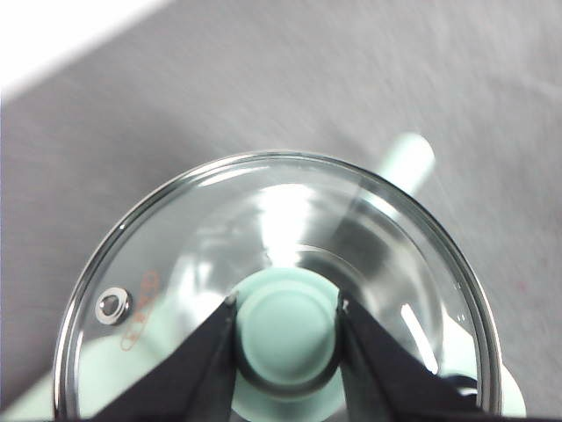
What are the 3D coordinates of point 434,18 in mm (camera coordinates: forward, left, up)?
(524, -191, 251)

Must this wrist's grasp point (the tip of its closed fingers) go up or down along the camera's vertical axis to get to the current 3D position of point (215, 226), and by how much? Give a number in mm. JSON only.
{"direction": "up", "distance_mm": 23}

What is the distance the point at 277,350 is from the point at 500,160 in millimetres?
424

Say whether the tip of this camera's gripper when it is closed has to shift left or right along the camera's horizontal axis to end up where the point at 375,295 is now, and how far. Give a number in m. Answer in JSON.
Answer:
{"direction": "right", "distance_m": 0.035}

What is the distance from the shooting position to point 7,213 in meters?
0.390

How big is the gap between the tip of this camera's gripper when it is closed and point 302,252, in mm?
56

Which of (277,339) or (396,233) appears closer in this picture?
(277,339)

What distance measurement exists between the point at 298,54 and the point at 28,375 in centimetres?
43.0

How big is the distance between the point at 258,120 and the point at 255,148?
3.7 centimetres

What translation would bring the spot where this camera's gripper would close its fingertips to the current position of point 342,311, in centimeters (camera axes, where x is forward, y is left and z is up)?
(-1.6, -1.4, 0.3)

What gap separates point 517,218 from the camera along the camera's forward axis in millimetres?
415

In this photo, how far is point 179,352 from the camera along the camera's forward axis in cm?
8.8

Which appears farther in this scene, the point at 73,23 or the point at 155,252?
the point at 73,23

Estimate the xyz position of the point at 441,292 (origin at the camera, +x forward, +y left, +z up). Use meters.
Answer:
(0.159, -0.061, -0.032)

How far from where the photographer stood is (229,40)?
491 millimetres

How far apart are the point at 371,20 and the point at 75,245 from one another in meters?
0.438

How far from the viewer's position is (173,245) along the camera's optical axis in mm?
163

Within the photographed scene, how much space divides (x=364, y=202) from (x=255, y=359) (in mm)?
90

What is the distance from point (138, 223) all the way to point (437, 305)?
0.402 ft

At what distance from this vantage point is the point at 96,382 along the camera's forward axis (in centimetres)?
14.3

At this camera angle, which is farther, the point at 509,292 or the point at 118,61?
the point at 118,61

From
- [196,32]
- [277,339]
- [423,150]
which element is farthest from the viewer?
[196,32]

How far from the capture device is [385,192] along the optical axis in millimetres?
171

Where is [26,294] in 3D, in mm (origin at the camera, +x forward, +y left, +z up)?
(360, 234, -75)

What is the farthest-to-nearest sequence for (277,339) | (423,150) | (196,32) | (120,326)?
(196,32)
(423,150)
(120,326)
(277,339)

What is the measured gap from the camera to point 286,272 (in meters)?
0.117

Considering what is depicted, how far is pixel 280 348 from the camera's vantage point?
0.103 meters
